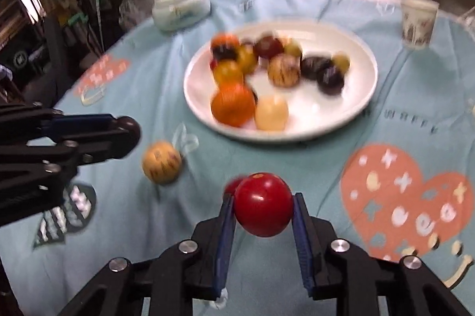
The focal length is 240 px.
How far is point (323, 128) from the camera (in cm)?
22.4
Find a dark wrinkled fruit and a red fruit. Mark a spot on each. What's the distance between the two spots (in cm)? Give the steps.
Dark wrinkled fruit: at (312, 64), depth: about 29.1 cm
Red fruit: at (262, 203), depth: about 10.5 cm
Gap in the image plane: about 13.7 cm
Depth gap = 29.1 - 10.5 = 18.6 cm
Distance = sqrt(gap in the image plane^2 + depth gap^2) = sqrt(13.7^2 + 18.6^2) = 23.1 cm
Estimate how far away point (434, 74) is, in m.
0.29
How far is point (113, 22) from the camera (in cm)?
129.3
